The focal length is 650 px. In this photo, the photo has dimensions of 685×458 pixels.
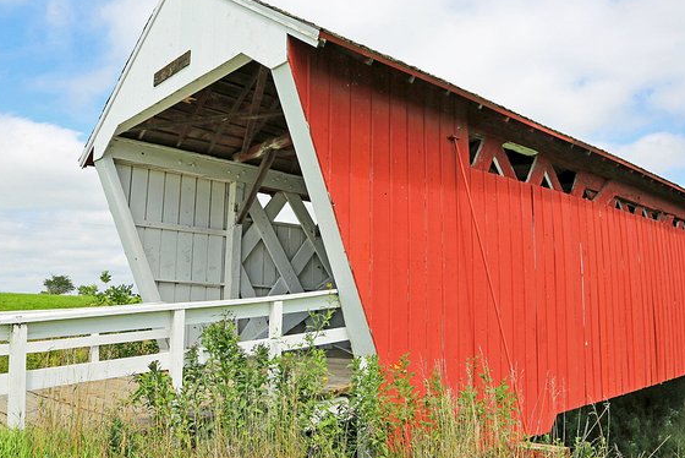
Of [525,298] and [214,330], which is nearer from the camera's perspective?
[214,330]

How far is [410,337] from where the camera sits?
535cm

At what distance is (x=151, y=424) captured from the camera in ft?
12.8

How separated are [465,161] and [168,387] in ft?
11.5

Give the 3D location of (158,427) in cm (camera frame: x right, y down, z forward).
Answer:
(-107, 115, 384)

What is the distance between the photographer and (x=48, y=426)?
12.0 feet

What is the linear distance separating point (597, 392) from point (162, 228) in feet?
18.2

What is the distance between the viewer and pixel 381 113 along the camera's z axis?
17.8 feet

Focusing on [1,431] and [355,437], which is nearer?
[1,431]

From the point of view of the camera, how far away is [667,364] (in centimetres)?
996

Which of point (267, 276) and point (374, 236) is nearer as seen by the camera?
point (374, 236)

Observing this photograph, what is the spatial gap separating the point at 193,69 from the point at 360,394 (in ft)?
10.2

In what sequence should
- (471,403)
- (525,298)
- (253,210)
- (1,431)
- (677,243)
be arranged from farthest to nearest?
(677,243)
(253,210)
(525,298)
(471,403)
(1,431)

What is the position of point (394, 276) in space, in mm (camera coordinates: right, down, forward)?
(422, 380, 5287)

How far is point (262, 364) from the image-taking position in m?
4.22

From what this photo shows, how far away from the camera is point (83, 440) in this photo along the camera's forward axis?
3.66 metres

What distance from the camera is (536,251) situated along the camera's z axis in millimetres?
7021

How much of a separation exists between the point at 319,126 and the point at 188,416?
222 cm

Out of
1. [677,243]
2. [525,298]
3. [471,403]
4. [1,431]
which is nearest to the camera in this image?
[1,431]

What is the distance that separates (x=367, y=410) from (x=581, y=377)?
3998 millimetres

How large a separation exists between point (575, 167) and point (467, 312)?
3071 mm

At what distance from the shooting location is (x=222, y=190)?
27.3ft

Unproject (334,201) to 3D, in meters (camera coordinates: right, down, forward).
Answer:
(-0.06, -0.21, 4.84)
